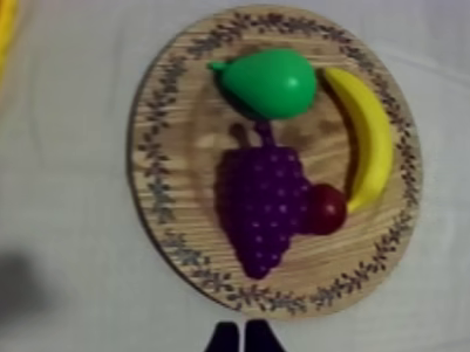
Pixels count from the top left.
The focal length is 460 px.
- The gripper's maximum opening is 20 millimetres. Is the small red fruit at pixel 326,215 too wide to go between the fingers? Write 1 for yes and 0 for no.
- 1
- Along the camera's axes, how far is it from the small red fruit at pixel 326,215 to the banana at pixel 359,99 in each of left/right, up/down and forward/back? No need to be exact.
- Right: 45 millimetres, up: 122 millimetres, forward: 33 millimetres.
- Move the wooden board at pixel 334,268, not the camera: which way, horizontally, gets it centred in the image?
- Left.
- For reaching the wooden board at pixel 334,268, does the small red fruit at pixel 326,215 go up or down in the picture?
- Down.
